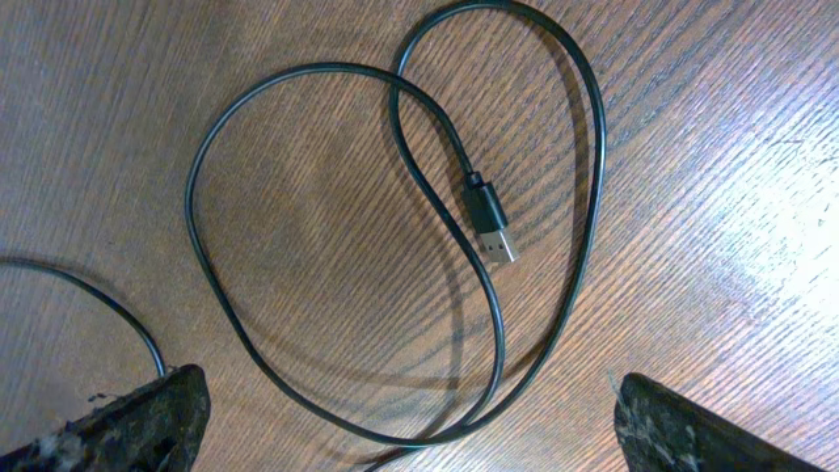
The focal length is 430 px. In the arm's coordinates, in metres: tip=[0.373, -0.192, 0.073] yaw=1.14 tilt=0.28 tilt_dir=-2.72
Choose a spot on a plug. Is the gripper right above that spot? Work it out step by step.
Plug: at (488, 216)
Spot straight below the gripper: (459, 274)
Error right in the picture ≈ 0.012 m
Error up in the picture ≈ 0.025 m
Picture right, in the arm's axes = (cos(yaw), sin(yaw)) = (cos(1.14), sin(1.14)) = (0.418, 0.909)
Picture up, in the arm's axes = (-sin(yaw), cos(yaw)) = (-0.909, 0.418)
Move = error right * picture right + error up * picture up = 0.012 * (0.418, 0.909) + 0.025 * (-0.909, 0.418) = (-0.018, 0.021) m
Target = tip + move = (0.373, -0.192) + (-0.018, 0.021) = (0.355, -0.171) m
Distance to move = sqrt((-0.018)^2 + 0.021^2) = 0.028 m
Lined up (within 0.02 m)? 0.028 >= 0.02, so no
